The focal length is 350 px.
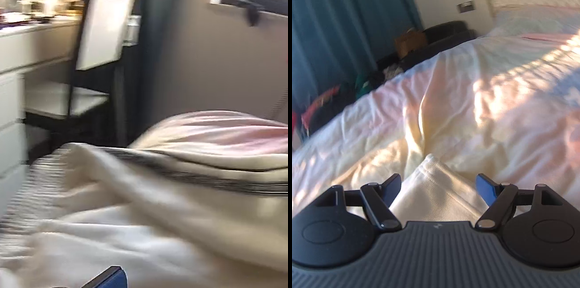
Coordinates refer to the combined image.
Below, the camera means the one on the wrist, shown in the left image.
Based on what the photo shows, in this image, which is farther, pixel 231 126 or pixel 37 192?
pixel 231 126

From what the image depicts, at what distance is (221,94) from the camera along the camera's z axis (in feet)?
6.080

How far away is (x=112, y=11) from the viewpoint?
1.347 m

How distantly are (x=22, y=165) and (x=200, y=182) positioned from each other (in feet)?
3.424

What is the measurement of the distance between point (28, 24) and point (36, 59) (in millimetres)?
145

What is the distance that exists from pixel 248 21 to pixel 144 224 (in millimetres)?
1558

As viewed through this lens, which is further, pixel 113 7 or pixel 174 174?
pixel 113 7

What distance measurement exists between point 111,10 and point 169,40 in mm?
630

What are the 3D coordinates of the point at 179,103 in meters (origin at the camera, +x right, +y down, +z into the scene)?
(0.199, -0.228, 2.000)

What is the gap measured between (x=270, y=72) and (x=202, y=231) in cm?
151.1

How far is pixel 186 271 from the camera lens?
299 mm

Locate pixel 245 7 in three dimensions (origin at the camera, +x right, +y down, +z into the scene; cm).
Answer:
(48.1, -70.7, 166.1)

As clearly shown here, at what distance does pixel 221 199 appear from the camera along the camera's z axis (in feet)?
1.226

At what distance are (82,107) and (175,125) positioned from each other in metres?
0.854

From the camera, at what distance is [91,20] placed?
4.088 ft

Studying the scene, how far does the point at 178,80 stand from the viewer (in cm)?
195.6

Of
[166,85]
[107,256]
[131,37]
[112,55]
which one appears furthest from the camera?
[166,85]

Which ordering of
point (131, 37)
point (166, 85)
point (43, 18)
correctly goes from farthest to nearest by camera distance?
1. point (166, 85)
2. point (131, 37)
3. point (43, 18)

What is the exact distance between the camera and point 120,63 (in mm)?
1608

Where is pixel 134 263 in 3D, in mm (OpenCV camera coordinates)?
(-11, 102, 294)

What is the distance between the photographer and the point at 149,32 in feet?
6.111

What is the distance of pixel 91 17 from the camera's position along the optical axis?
48.48 inches

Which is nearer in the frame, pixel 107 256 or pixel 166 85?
pixel 107 256
